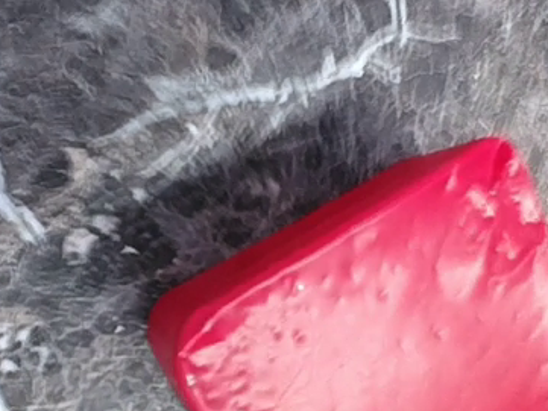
further back: the red box at pixel x=387, y=340 or point x=542, y=328: Point x=542, y=328
depth reading for point x=229, y=266: 212 mm
point x=407, y=243 camera range: 201 mm
point x=314, y=364 → the red box at pixel x=387, y=340 length: 32 mm
camera range to point x=134, y=325: 221 mm
point x=340, y=103 to point x=229, y=266 dist: 111 mm
measured distance point x=444, y=216 to point x=134, y=325: 141 mm
